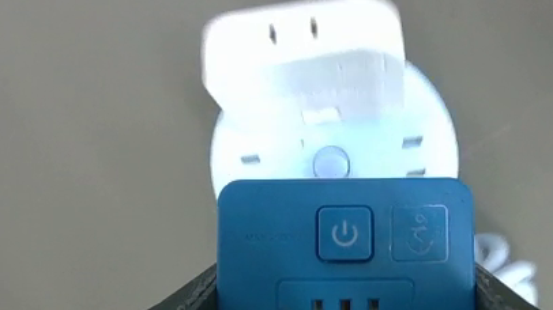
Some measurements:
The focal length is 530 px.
How wide should I open the fingers to get around the white plug at (319, 60)?
Best guess: 2.6 inches.
Determine the distance from the blue plug block at (346, 280) to the white plug at (319, 60).
Around 3.1 inches.
Is the white plug at (319, 60) nearer to the camera than the blue plug block, or the other way round?
It looks like the blue plug block is nearer.
